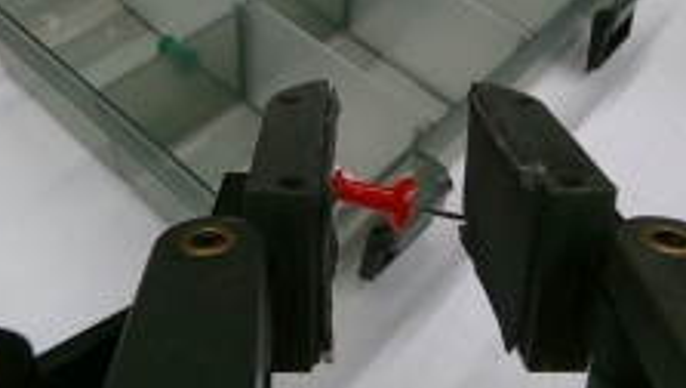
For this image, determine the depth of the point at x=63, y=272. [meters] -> 0.178 meters.
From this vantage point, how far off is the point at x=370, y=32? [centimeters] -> 22.7 centimeters.
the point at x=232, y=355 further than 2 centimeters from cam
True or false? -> True.
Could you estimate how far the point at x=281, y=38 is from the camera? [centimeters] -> 17.9 centimeters.
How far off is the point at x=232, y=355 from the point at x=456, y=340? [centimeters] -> 12.9 centimeters.
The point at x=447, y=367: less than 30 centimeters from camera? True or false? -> True.
